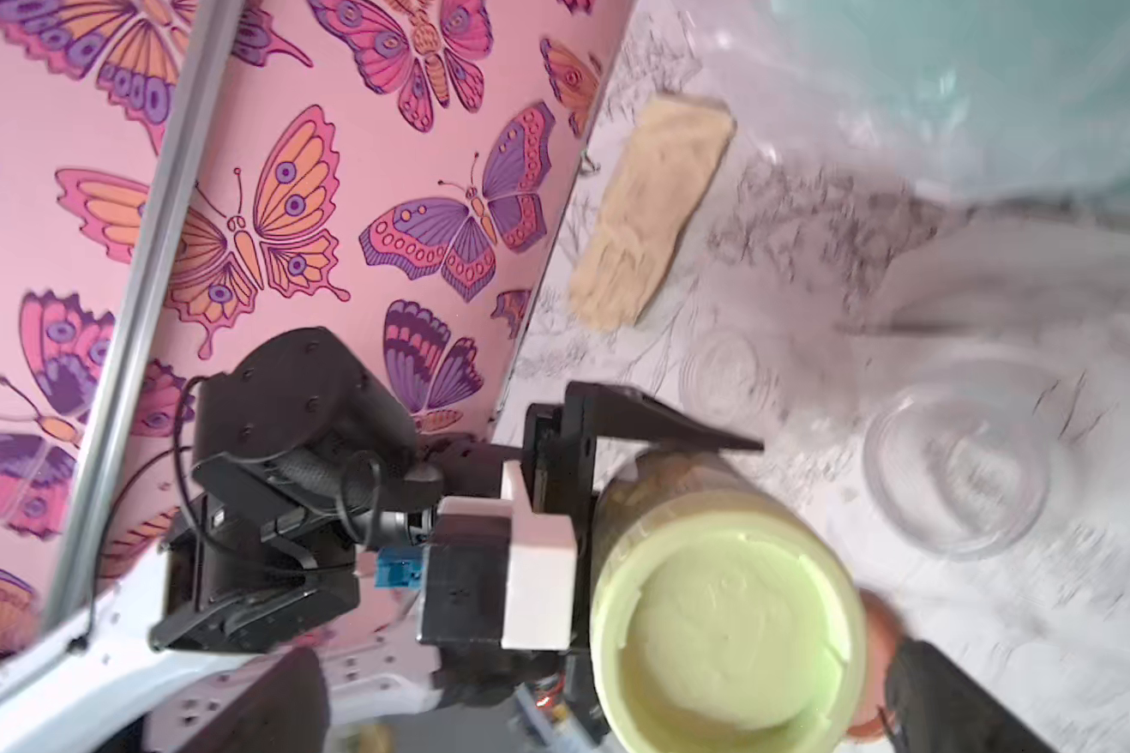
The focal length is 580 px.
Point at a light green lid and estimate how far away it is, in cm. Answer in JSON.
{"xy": [726, 605], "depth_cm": 16.2}
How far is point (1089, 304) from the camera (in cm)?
33.6
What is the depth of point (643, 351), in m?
0.59
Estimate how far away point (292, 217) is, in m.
0.62
